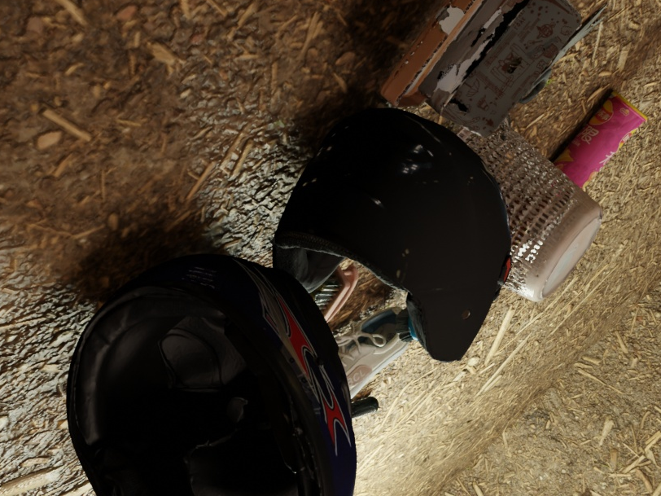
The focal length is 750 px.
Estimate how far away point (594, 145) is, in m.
1.202
